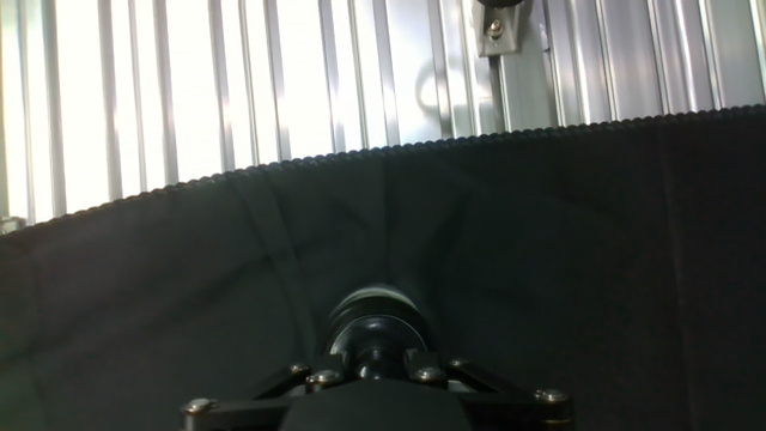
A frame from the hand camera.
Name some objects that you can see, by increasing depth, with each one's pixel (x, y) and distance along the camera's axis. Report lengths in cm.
- black cloth mat: [620, 268], 38.4 cm
- metal bracket: [497, 30], 38.9 cm

